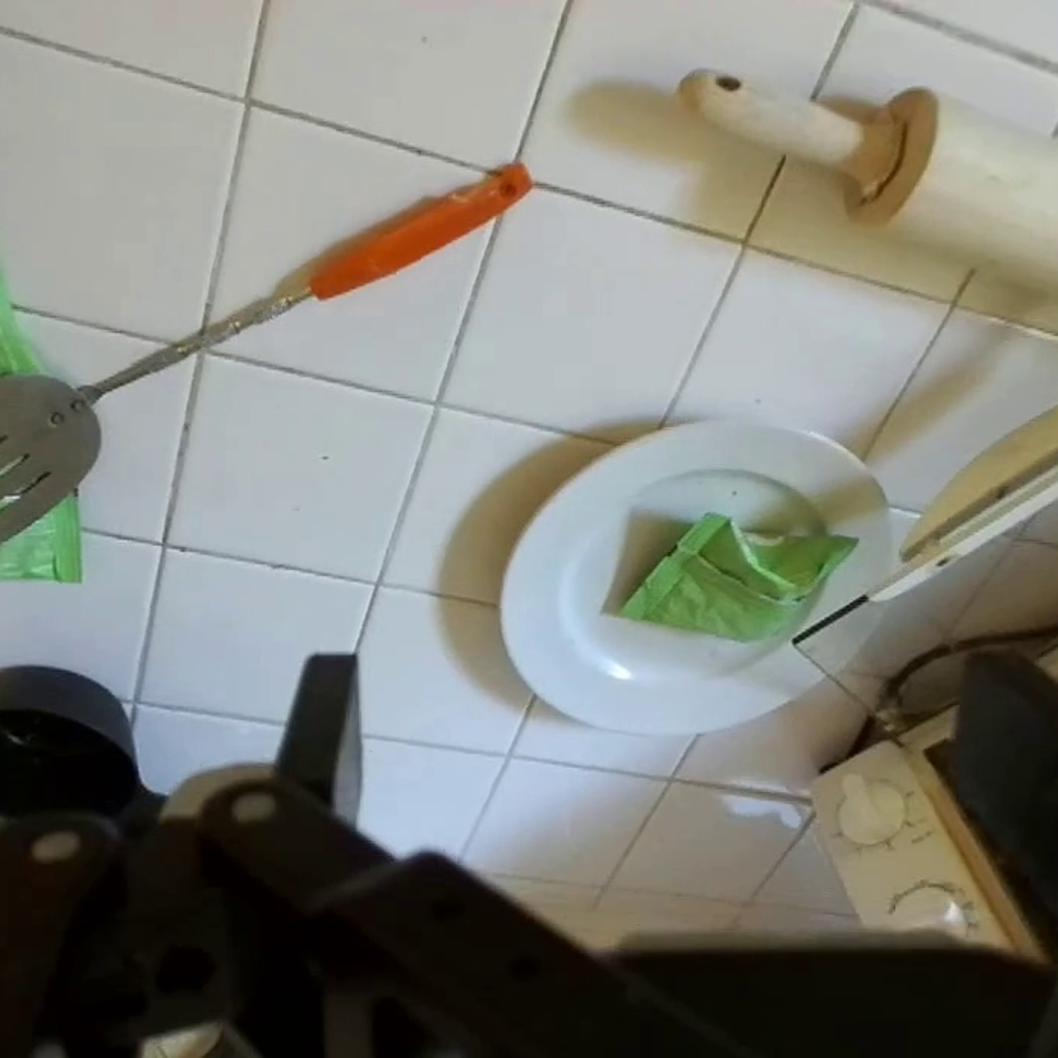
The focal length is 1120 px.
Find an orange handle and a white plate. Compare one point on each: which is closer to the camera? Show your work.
Orange handle: at (468, 207), depth ≈ 46.4 cm
White plate: at (645, 678), depth ≈ 62.7 cm
Compare the depths: 46.4 < 62.7
Closer: orange handle
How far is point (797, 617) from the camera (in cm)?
61.0
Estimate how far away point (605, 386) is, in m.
0.531
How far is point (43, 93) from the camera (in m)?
0.435
